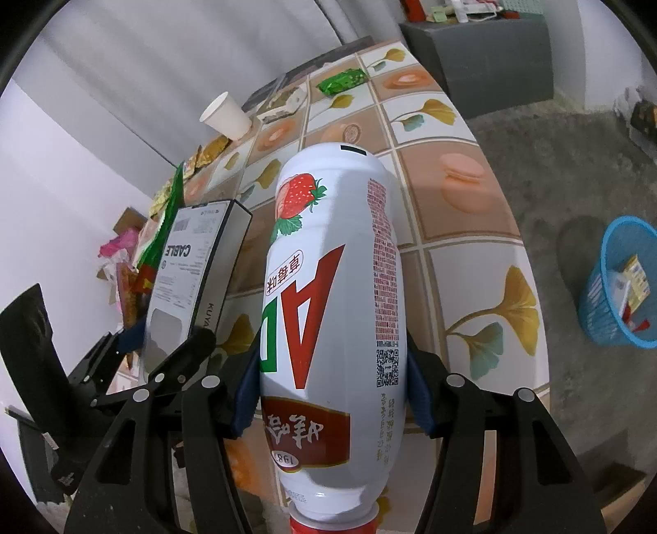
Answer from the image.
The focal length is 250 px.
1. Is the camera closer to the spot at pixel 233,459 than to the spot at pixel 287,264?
no
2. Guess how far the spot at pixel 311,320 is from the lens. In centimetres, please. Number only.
8.8
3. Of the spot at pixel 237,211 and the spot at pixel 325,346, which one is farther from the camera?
spot at pixel 237,211
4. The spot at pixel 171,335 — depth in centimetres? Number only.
14.1
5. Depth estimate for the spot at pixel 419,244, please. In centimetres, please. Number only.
14.0
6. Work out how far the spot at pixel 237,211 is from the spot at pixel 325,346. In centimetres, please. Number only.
12.1
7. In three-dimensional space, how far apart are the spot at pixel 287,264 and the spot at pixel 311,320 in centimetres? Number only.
2.5
